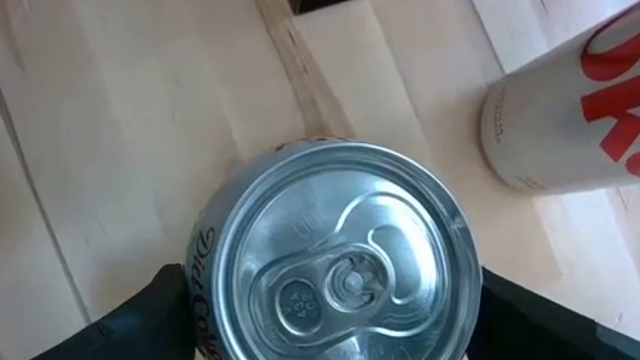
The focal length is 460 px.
Suppose a robot must pull the Diet Coke can at (596, 95), not push it, so it ends up further off-centre in the image. Which side of the Diet Coke can at (596, 95) should the gripper hold, left or right?
right
If two balls were rolled at equal speed straight from the camera, one to the silver-topped can at (334, 301) and one to the Diet Coke can at (596, 95), which object would be hit first, the silver-topped can at (334, 301) or the Diet Coke can at (596, 95)?
the silver-topped can
From the camera's view, which way should the silver-topped can at (334, 301) not be slid if it is meant to get closer to the Diet Coke can at (596, 95) sideways: right or left?
left
If an ultrasonic sensor beside the lens pinged both, which echo would return last: the Diet Coke can at (596, 95) or the silver-topped can at (334, 301)?
the Diet Coke can
